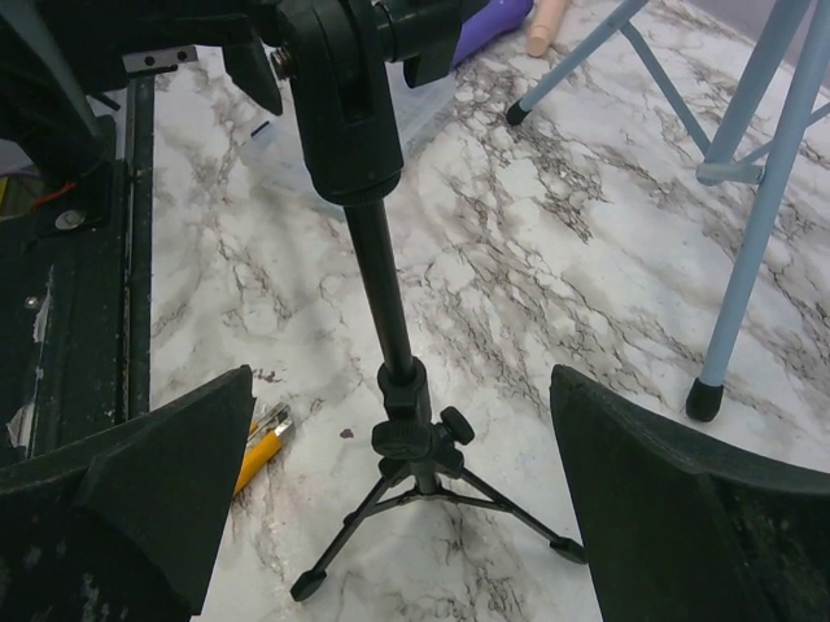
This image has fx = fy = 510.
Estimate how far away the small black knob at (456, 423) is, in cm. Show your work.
True size ≈ 2.1 cm
Edges: (447, 409), (469, 443)
Size in pixels = √((469 − 447)² + (443 − 409)²) = 40 px
Depth = focal length × true size / size in pixels = 510 × 2.1 / 40 = 26.8 cm
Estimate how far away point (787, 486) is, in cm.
6.1
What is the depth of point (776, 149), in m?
0.280
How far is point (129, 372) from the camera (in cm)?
40.7
